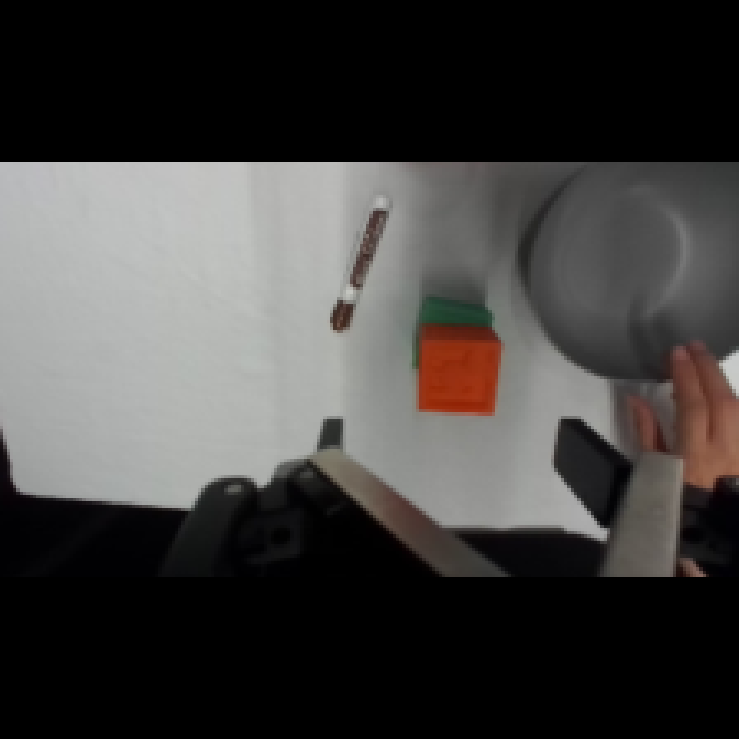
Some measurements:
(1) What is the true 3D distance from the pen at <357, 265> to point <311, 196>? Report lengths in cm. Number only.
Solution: 7.5
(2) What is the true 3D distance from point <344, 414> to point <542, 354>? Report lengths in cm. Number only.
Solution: 20.0
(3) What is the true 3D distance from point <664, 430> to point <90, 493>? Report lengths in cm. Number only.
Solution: 63.2
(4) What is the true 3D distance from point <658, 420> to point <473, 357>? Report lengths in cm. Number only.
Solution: 19.2
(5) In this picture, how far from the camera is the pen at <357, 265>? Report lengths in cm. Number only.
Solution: 35.0
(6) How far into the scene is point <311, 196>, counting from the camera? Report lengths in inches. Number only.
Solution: 13.9
